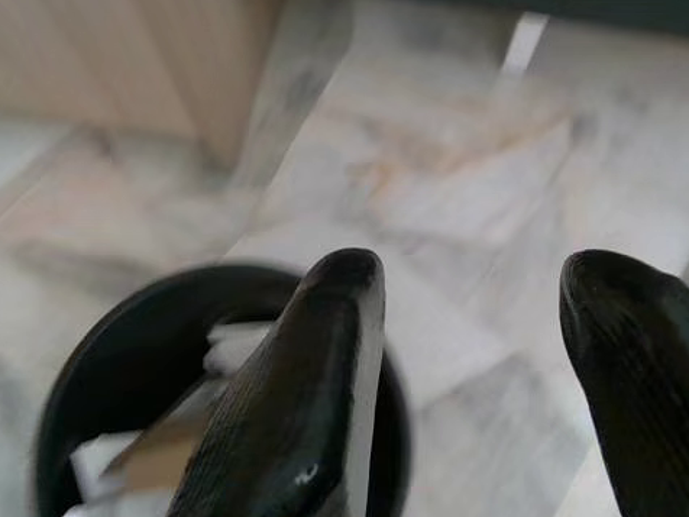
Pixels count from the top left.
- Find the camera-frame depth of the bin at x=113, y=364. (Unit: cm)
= 51.8
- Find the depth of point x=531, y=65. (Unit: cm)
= 89.0
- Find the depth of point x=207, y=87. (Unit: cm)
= 69.8
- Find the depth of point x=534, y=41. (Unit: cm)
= 81.7
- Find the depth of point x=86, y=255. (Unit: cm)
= 83.4
